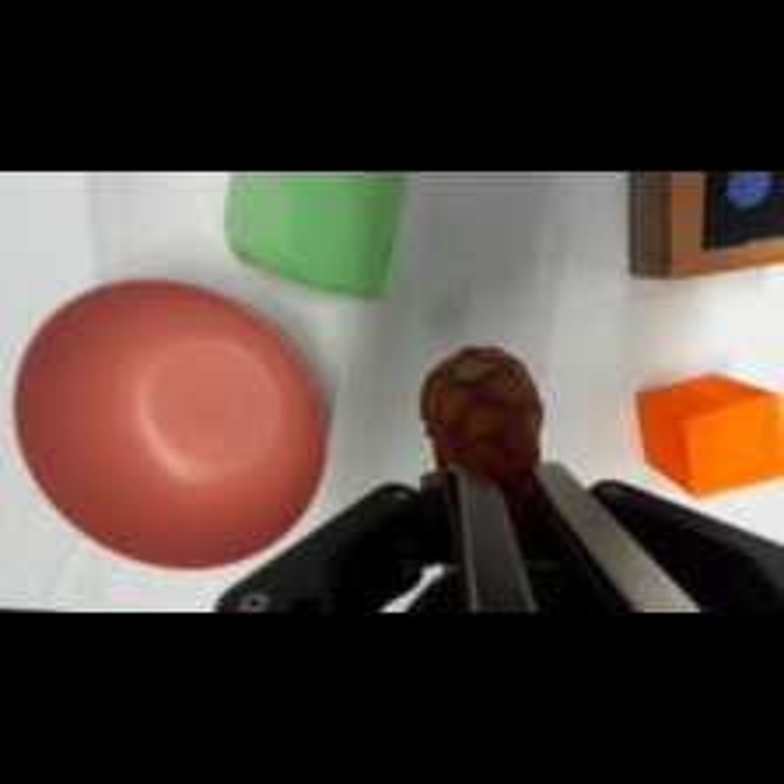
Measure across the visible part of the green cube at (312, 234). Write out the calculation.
True span ≈ 9.9 cm
Opposite edges: (225, 234), (393, 234)
Span in pixels = 393 − 225 = 168 px
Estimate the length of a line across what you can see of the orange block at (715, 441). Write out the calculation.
True span ≈ 7.2 cm
Opposite edges: (700, 380), (727, 489)
Span in pixels = √((727 − 700)² + (489 − 380)²) = 112 px
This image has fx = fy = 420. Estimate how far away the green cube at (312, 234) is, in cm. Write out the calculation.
Distance = focal length × true span / span in pixels = 420 × 9.9 / 168 = 24.8 cm
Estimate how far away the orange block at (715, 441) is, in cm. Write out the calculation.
Distance = focal length × true span / span in pixels = 420 × 7.2 / 112 = 27.0 cm
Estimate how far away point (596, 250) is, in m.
0.275
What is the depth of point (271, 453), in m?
0.307
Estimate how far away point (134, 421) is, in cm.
29.5
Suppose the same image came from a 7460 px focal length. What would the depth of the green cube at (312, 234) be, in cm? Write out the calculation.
Distance = focal length × true span / span in pixels = 7460 × 9.9 / 168 = 439.6 cm
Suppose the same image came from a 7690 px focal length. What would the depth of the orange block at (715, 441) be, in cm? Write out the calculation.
Distance = focal length × true span / span in pixels = 7690 × 7.2 / 112 = 494.4 cm
